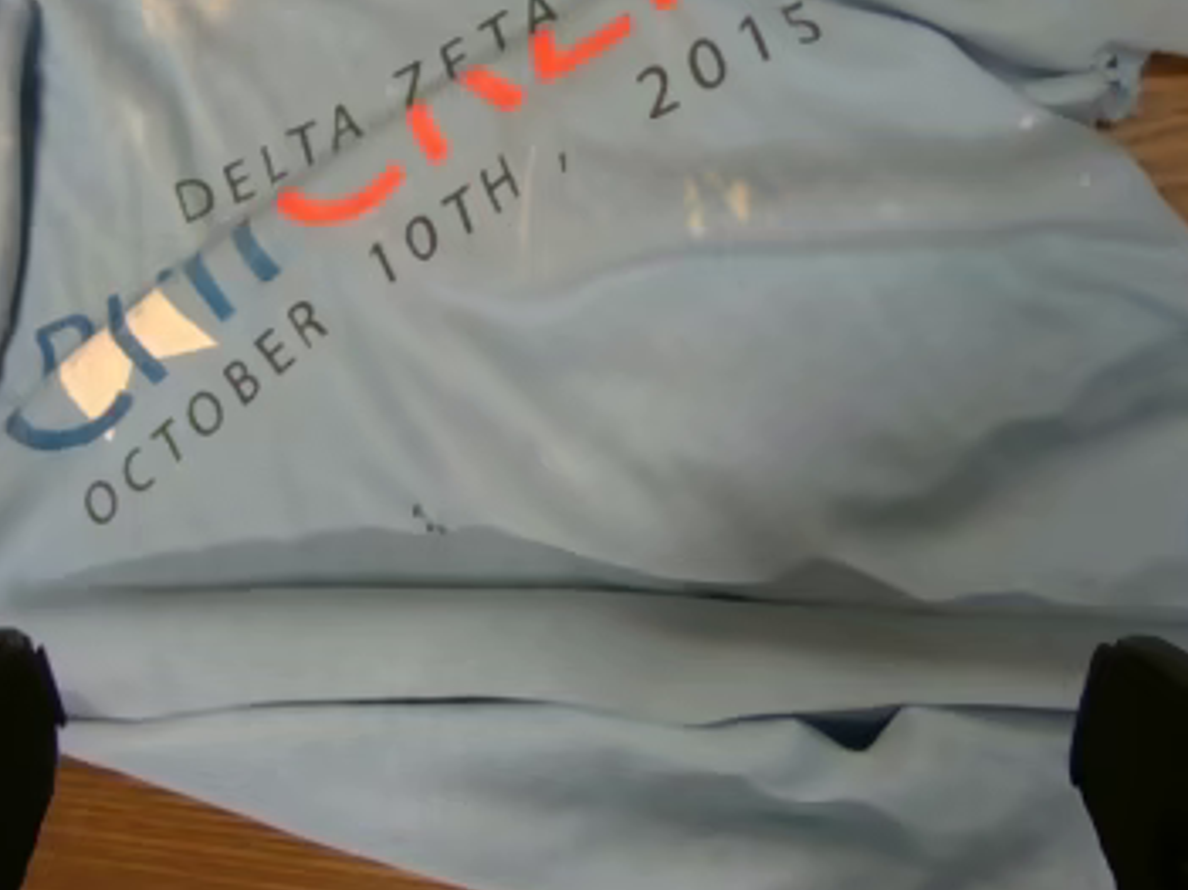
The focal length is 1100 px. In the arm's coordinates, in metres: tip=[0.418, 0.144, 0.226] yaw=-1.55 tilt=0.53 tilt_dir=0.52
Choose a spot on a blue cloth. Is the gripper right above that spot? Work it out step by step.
Blue cloth: pixel (753, 414)
Where the gripper would land: (786, 440)
Offset right in the image ≈ -0.010 m
Offset up in the image ≈ 0.007 m
Image right, in the arm's axes = (cos(yaw), sin(yaw)) = (cos(-1.55), sin(-1.55)) = (0.021, -1.000)
Image up, in the arm's axes = (-sin(yaw), cos(yaw)) = (1.000, 0.021)
Move = offset right · image right + offset up · image up = -0.010 · (0.021, -1.000) + 0.007 · (1.000, 0.021) = (0.007, 0.010) m
New position = tip + move = (0.418, 0.144) + (0.007, 0.010) = (0.425, 0.154) m
Distance to move = √(0.007² + 0.010²) = 0.012 m
Lined up (within 0.02 m)? 0.012 < 0.02, so yes
